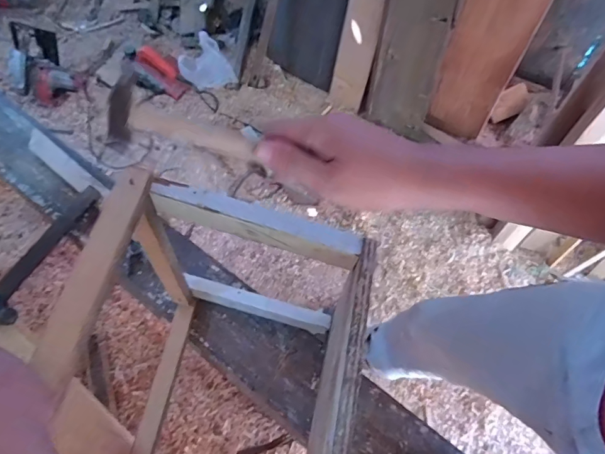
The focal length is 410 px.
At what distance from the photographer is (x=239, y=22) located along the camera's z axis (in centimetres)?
169.2

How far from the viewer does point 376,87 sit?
1430mm

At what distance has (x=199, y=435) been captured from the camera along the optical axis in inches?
33.35

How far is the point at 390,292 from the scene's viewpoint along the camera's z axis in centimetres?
129.4

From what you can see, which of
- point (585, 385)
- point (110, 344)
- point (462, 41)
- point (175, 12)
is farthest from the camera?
point (175, 12)

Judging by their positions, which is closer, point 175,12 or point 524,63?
point 524,63

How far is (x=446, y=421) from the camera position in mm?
1130

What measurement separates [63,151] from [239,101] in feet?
2.714

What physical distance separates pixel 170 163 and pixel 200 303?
87.6 cm

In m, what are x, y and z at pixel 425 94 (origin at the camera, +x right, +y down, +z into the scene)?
(0.410, -0.443, 1.383)

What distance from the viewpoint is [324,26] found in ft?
4.753

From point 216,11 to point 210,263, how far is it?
1.441 meters

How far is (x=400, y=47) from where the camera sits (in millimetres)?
1302

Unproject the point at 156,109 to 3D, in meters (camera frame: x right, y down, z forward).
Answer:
(-0.548, -0.444, 1.563)

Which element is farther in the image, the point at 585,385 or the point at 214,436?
the point at 214,436

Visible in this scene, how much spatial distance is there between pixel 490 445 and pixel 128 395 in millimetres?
929

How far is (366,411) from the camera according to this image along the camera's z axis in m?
0.628

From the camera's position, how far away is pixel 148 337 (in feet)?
3.378

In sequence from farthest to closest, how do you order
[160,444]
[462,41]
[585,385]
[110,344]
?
[462,41] → [110,344] → [160,444] → [585,385]

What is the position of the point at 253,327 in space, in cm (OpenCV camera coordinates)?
(-8.1, 16.7, 68.8)

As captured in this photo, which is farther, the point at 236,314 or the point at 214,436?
the point at 214,436

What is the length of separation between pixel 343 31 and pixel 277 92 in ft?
1.101

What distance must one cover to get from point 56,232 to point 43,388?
525 millimetres
